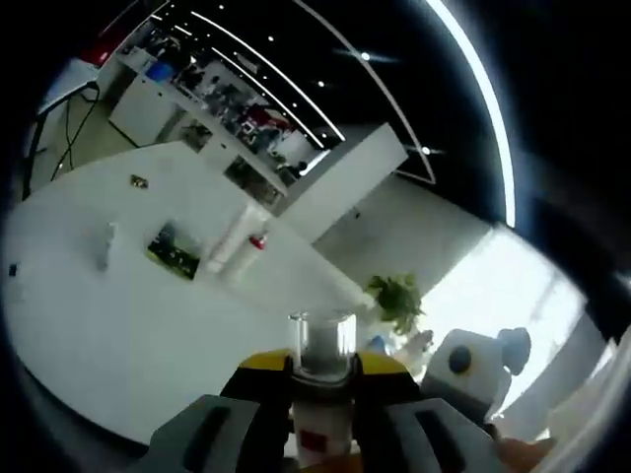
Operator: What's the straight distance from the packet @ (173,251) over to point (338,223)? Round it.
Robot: The segment joining the packet @ (173,251) and point (338,223) has a length of 3.7 metres.
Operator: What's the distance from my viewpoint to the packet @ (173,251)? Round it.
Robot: Seen from the camera, the packet @ (173,251) lies at a depth of 0.3 metres.
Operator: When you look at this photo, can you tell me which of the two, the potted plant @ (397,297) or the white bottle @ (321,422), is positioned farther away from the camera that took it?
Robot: Depth comparison of the potted plant @ (397,297) and the white bottle @ (321,422): the farther is the potted plant.
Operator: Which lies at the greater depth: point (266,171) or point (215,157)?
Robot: Between point (266,171) and point (215,157), the one lying at greater depth is point (266,171).
